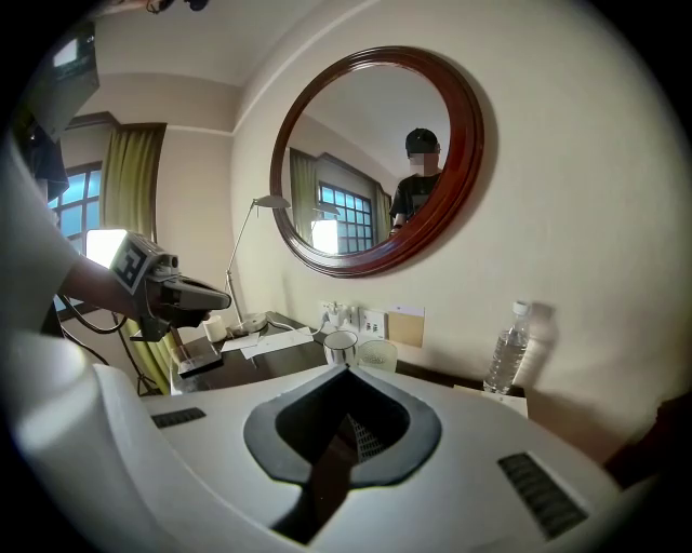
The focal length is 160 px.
Q1. Please tell me the depth of the spot at (274, 376) as seen from the camera.
A1. 0.403 m

Q2. I'd like to know the distance between the spot at (243, 361) and the spot at (290, 348).
A2. 0.168 m

Q3. How far into the scene is the spot at (331, 250), counting from the camera?
A3. 0.523 m

Q4. Tell me the distance from the viewpoint to the spot at (421, 335).
A4. 0.397 m

